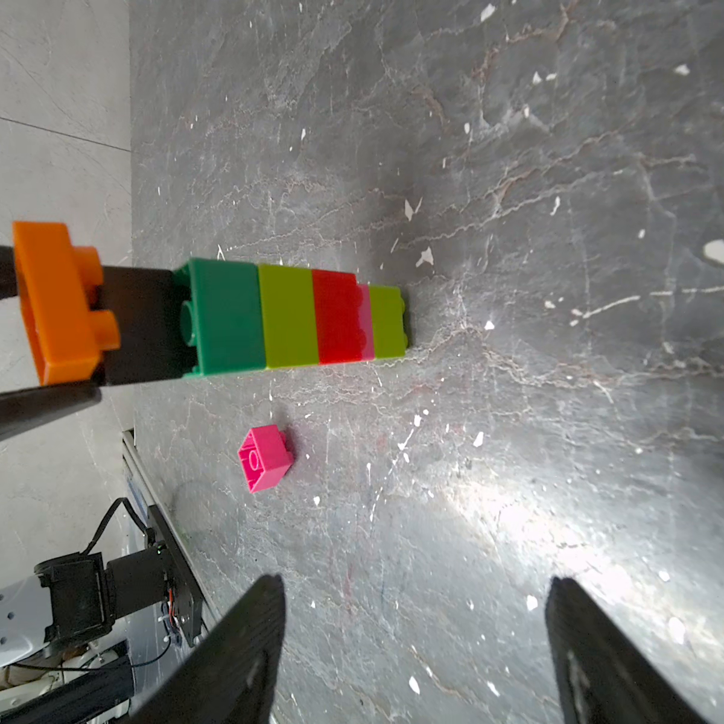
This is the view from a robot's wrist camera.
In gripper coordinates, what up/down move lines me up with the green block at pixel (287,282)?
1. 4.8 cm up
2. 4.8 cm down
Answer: 1
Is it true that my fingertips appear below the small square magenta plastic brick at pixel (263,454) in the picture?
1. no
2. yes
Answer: 2
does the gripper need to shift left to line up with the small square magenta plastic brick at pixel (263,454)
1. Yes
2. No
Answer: 1
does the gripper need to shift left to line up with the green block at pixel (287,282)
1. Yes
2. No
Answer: 1
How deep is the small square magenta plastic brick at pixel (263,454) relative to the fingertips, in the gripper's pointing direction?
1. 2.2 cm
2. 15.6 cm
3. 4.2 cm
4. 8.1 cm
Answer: 2
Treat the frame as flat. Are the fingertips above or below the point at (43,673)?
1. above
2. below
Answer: 1
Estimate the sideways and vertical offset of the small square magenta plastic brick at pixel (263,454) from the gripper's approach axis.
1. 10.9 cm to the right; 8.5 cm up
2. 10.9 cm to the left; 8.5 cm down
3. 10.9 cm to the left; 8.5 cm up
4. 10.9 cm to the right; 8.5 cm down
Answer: 2
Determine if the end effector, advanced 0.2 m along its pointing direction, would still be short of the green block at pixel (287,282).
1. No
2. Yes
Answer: 1
